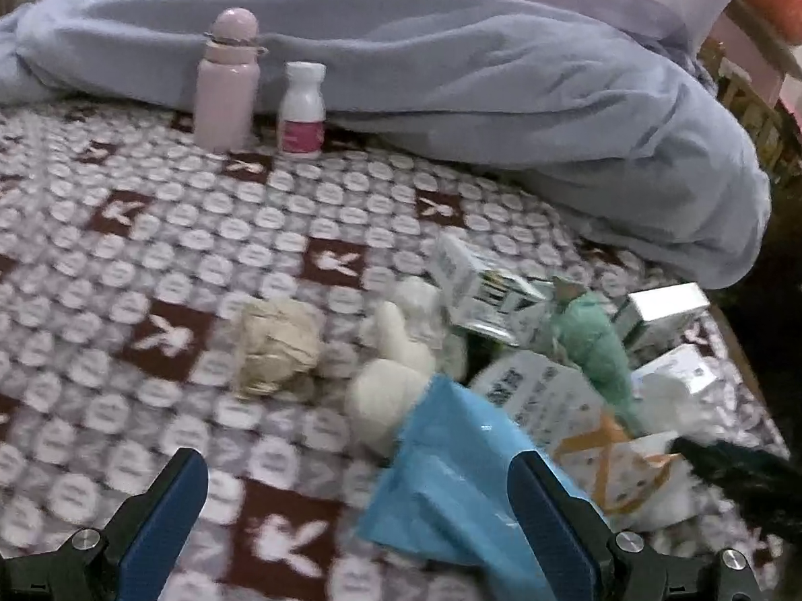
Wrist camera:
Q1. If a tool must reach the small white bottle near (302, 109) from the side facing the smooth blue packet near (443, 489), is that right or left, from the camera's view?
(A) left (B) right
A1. (B)

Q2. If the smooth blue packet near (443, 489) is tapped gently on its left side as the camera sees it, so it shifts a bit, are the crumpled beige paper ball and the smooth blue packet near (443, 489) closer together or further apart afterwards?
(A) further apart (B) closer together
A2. (A)

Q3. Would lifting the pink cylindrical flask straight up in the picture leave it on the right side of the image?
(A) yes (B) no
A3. (B)

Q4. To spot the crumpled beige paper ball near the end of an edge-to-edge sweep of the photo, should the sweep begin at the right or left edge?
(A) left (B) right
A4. (B)

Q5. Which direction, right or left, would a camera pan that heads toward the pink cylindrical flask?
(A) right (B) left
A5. (B)

